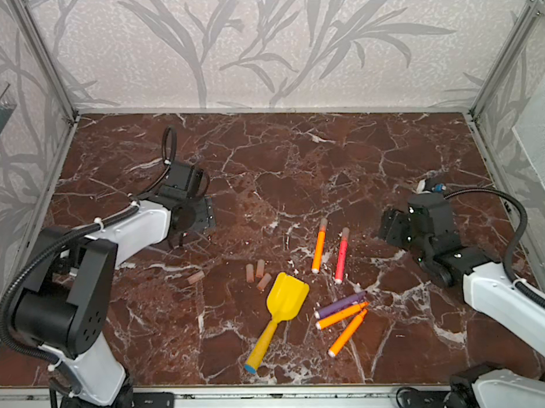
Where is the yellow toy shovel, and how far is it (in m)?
(287, 298), 0.882 m
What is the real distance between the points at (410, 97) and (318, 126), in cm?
29.9
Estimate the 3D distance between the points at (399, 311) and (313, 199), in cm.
31.3
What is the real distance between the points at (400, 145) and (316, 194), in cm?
28.8
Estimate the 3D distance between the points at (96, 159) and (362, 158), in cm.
70.5
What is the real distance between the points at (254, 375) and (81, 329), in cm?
44.2
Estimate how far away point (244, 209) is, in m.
1.03
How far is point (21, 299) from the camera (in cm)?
48.3
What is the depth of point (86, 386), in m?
0.59
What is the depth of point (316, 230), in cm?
98.9
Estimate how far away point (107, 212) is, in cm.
102.9
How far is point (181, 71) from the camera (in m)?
1.18
